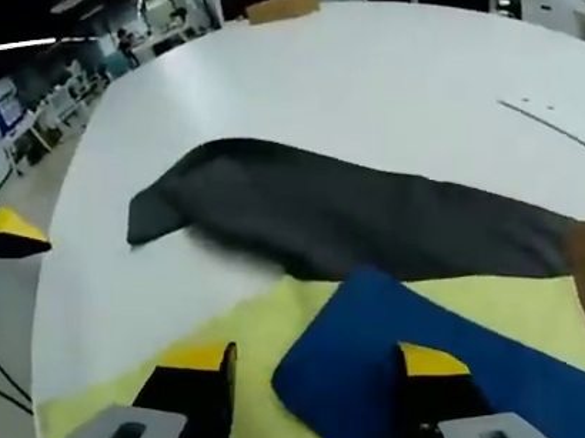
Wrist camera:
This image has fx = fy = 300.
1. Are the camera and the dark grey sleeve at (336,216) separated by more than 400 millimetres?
no
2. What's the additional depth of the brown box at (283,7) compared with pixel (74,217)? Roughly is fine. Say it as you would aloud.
six hundred twenty-four millimetres
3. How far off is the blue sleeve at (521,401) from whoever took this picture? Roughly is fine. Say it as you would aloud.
ninety-two millimetres
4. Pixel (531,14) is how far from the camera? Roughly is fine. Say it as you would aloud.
one thousand one hundred thirty-two millimetres
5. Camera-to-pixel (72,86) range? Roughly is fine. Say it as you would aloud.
three thousand six hundred seventy millimetres
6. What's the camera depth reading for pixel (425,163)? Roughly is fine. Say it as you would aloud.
two hundred twenty-nine millimetres
